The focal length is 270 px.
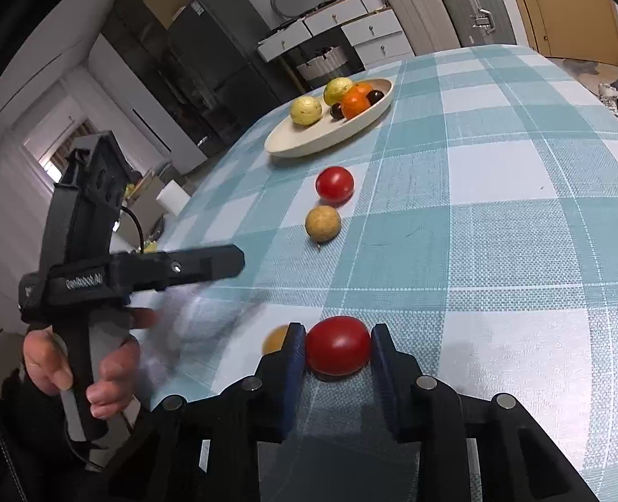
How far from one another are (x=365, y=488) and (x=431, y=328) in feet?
0.280

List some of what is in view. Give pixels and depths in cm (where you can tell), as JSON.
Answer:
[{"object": "red tomato", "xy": [337, 352], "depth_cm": 11.4}, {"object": "small brown fruit", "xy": [275, 338]}]

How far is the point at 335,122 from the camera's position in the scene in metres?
0.343

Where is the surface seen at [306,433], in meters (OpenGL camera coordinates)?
(-0.004, -0.094, -0.117)

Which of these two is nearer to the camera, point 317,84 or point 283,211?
point 283,211

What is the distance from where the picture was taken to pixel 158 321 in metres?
0.284

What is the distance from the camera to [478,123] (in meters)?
0.192

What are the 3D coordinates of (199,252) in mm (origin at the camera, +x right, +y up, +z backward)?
(-58, 0, -134)

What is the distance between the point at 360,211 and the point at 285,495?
197mm

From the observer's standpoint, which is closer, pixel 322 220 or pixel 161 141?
pixel 322 220

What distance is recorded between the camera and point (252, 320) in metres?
0.192

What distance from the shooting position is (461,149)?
0.184 m

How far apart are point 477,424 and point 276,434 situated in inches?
2.35

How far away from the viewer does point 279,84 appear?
6.058 feet

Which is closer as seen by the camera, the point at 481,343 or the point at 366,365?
the point at 481,343

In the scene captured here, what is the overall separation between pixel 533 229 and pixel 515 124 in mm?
129

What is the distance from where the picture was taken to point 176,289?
0.302 meters

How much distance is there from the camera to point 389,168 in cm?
21.6
